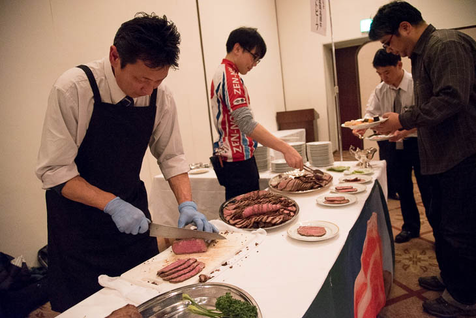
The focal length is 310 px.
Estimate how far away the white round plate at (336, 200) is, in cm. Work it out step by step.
Edge pixels: (316, 200), (357, 200)
Actual size: about 22.6 cm
Apparent size = 357 - 316 = 41 px
Depth = focal length * actual size / apparent size = 310 * 22.6 / 41 = 170.9 cm
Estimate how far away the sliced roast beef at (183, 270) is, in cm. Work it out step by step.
Edge pixels: (158, 276), (202, 262)
Actual size: about 15.8 cm
Apparent size = sqrt((202 - 158)^2 + (276 - 262)^2) = 46 px
Depth = focal length * actual size / apparent size = 310 * 15.8 / 46 = 106.5 cm
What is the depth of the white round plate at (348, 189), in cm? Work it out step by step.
Edge pixels: (330, 188), (366, 188)
Actual size: about 22.1 cm
Apparent size = 366 - 330 = 36 px
Depth = focal length * actual size / apparent size = 310 * 22.1 / 36 = 190.3 cm
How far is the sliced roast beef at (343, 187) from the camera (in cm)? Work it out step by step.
Edge pixels: (335, 187), (353, 187)
Actual size: about 11.3 cm
Apparent size = 353 - 335 = 18 px
Depth = focal length * actual size / apparent size = 310 * 11.3 / 18 = 194.6 cm
